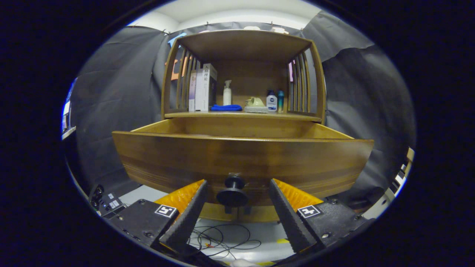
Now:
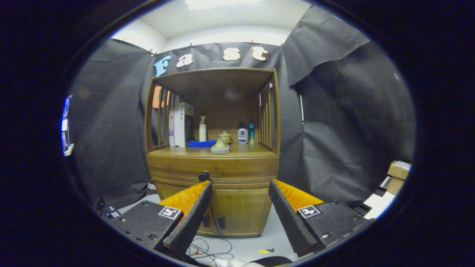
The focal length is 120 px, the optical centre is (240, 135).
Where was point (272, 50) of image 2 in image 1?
[293, 32]
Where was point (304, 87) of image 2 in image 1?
[327, 68]
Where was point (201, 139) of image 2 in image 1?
[225, 104]
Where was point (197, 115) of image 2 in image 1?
[220, 81]
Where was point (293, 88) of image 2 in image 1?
hidden
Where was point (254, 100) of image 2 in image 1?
[284, 70]
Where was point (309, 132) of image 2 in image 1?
[333, 111]
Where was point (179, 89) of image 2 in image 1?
[202, 51]
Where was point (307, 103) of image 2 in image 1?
[331, 83]
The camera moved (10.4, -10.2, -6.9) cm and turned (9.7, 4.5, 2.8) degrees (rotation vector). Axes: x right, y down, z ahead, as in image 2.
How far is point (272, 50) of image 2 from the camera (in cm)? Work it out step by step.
Match in image 1: (293, 32)
Lens distortion: too large to triangulate
Depth by eye ≈ 105.2 cm
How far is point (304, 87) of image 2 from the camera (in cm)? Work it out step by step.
Match in image 1: (327, 68)
Lens distortion: too large to triangulate
Depth by eye ≈ 92.1 cm
